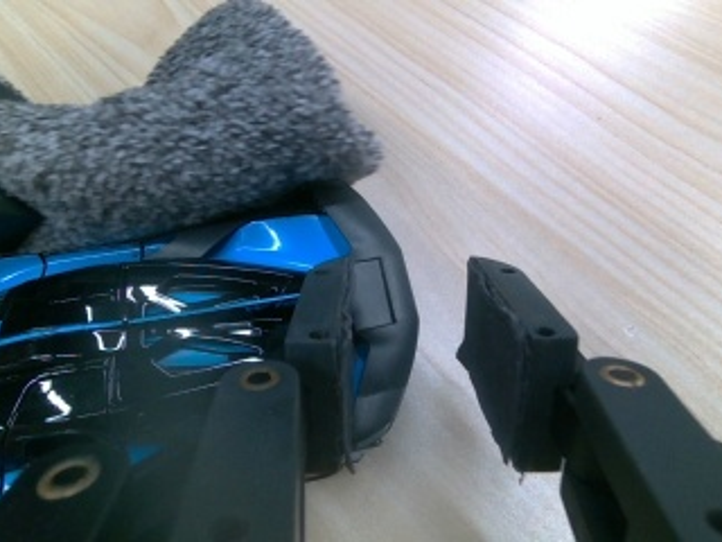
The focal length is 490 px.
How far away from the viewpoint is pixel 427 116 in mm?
184

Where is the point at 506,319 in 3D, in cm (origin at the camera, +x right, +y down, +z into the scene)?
(2.4, 0.8, 7.9)

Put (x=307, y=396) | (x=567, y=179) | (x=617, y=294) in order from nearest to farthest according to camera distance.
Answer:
(x=307, y=396)
(x=617, y=294)
(x=567, y=179)

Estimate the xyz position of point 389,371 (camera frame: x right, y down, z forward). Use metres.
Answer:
(0.005, 0.019, 0.092)

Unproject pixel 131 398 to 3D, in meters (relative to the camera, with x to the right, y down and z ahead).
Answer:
(-0.039, 0.022, 0.083)

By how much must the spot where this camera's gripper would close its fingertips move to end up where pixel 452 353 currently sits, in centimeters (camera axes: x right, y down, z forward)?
(1.5, 1.6, 2.2)

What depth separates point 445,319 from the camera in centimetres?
14.0

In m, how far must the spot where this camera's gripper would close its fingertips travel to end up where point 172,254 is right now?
0.06

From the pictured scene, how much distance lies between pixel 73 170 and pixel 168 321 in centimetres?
5.3

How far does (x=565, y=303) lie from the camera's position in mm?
141

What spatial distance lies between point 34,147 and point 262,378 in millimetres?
91

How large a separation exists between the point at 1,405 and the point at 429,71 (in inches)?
7.02

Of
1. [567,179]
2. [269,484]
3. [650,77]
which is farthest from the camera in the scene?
[650,77]

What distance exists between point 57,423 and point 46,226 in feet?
0.20

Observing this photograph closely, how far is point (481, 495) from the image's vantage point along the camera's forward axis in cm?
11.6

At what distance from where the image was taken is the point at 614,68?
0.638 ft

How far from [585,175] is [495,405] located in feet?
0.36

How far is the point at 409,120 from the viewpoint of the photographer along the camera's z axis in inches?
7.23

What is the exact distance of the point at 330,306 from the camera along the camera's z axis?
0.08 meters

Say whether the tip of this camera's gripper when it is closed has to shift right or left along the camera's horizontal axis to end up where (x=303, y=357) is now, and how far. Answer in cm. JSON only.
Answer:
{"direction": "left", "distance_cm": 1.8}

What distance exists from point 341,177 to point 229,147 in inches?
1.20

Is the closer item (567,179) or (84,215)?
(84,215)

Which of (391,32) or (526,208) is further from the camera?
(391,32)

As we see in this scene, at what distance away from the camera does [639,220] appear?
155 millimetres

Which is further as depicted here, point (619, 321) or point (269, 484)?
point (619, 321)

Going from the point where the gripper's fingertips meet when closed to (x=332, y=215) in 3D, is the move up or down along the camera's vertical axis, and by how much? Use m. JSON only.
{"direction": "up", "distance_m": 0.019}

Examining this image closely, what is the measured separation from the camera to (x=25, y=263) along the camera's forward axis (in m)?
0.12
